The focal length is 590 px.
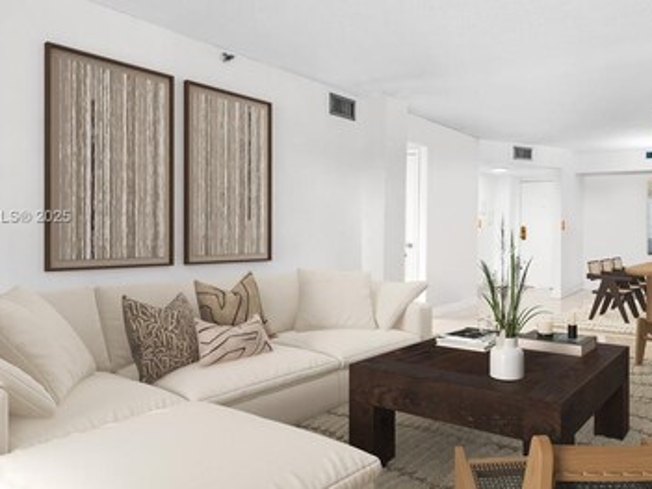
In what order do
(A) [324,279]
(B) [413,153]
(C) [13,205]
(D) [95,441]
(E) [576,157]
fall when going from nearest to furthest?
(D) [95,441] → (C) [13,205] → (A) [324,279] → (B) [413,153] → (E) [576,157]

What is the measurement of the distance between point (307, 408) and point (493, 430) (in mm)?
1285

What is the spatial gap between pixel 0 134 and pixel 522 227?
856 centimetres

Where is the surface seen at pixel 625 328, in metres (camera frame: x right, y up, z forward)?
(3.49, -0.98, 6.43)

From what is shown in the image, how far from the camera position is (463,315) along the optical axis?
24.1 feet

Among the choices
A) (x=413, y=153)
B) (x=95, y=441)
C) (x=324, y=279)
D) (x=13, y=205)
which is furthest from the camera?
(x=413, y=153)

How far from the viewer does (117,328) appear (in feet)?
11.2

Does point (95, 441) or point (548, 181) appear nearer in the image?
point (95, 441)

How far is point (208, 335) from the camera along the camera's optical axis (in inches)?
134

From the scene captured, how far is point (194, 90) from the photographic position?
4350 mm

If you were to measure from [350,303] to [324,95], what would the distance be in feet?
7.15

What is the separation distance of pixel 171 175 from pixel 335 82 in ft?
6.31

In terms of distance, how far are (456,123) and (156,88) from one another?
4188mm

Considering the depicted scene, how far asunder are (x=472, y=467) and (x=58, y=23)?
340cm

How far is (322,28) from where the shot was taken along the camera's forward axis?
13.2 ft

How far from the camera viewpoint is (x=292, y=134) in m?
5.18

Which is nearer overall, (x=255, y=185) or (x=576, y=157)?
(x=255, y=185)

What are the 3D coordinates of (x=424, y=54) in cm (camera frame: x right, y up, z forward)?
(78, 149, 449)

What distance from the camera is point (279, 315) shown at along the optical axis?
4.25 metres

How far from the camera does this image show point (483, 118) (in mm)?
6836

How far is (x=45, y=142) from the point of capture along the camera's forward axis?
3618mm

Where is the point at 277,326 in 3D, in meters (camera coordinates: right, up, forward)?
(-0.31, -0.56, 4.24)

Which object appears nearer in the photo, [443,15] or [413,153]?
[443,15]
